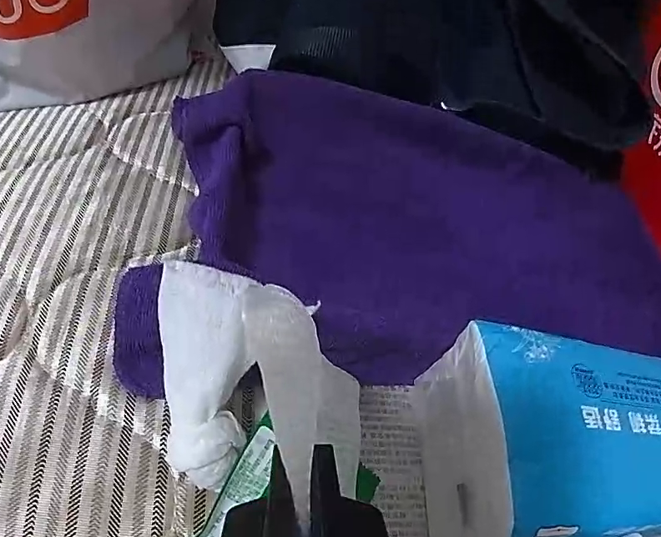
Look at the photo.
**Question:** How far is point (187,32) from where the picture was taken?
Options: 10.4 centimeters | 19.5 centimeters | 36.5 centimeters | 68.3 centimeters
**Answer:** 36.5 centimeters

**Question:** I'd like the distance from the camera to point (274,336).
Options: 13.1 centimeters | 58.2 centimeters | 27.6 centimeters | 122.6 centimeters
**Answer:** 13.1 centimeters

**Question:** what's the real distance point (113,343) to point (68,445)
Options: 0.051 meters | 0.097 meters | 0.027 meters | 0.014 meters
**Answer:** 0.051 meters

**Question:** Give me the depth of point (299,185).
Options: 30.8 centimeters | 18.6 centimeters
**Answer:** 30.8 centimeters

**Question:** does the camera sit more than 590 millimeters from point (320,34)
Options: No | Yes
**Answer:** No

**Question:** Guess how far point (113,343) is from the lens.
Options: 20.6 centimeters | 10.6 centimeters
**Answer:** 20.6 centimeters

